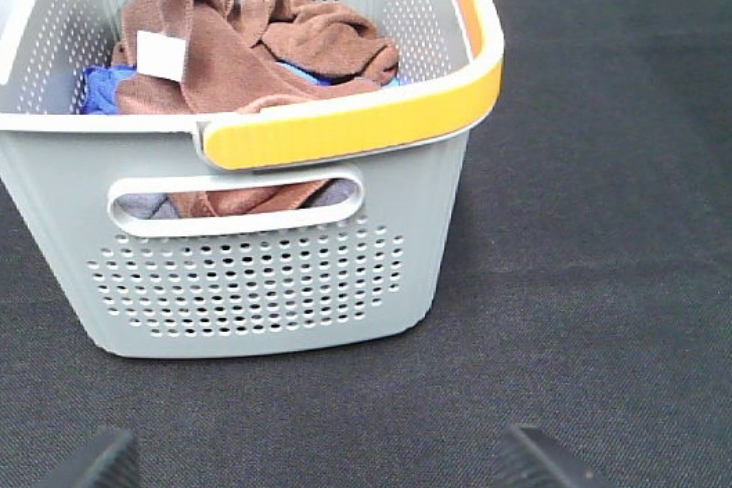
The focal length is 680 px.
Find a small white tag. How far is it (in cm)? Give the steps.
Location: (161, 54)
Edge pixels: (137, 51), (185, 61)
Apparent size = sqrt((185 - 137)^2 + (61 - 51)^2) = 49 px
Physical size ≈ 3.2 cm
Distance from the camera = focal length * physical size / apparent size = 680 * 3.2 / 49 = 44.4 cm
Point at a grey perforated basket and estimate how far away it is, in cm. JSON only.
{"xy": [342, 273], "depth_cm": 38.2}
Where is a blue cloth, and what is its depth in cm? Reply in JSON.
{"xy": [103, 79], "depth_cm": 50.6}
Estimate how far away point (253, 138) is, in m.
0.289
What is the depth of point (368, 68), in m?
0.550
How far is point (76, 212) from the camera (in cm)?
33.3
